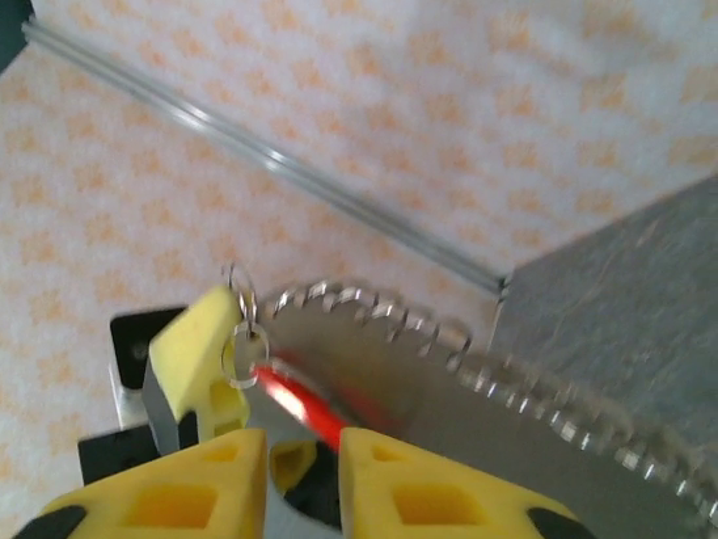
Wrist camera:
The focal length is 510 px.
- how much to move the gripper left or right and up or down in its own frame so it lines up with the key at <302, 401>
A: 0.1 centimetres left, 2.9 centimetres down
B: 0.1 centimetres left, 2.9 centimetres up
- A: 0.1 centimetres left, 2.9 centimetres down
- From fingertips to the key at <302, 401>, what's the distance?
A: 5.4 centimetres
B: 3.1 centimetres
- A: 5.4 centimetres
